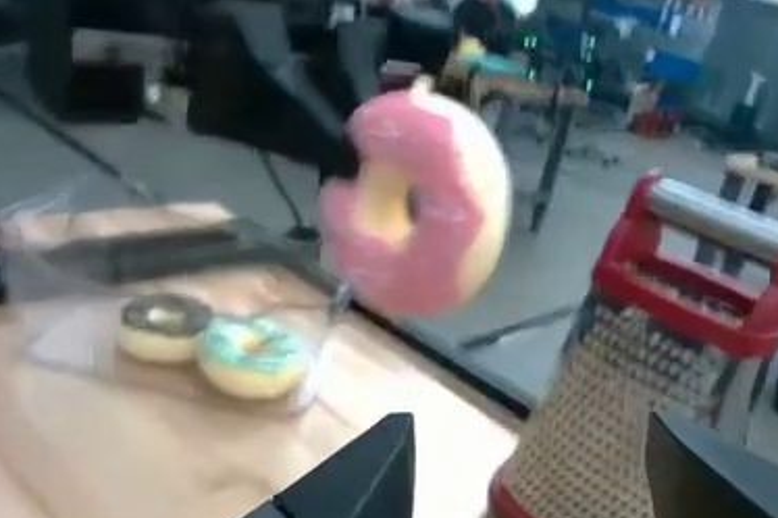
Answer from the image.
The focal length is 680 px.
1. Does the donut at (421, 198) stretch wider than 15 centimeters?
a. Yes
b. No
b
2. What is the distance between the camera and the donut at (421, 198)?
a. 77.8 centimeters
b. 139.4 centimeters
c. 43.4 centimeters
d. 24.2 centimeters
d
